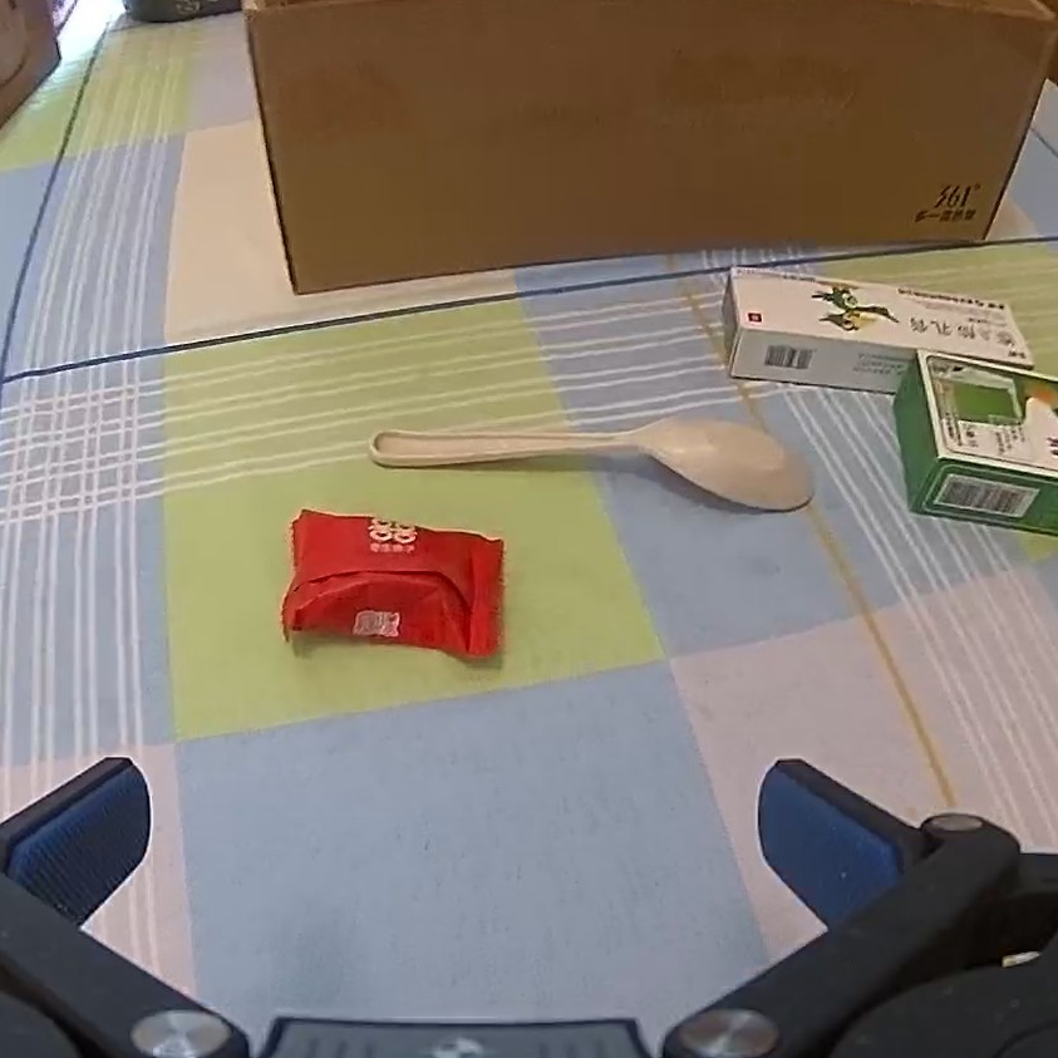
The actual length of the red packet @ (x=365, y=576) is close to 6.2 cm.
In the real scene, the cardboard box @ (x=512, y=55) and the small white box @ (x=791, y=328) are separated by 14.1 cm, point to point.
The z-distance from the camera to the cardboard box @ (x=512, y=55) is 29.4 cm.
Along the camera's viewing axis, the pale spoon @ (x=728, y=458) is 29.9 cm out.
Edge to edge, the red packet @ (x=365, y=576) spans 3.5 cm.
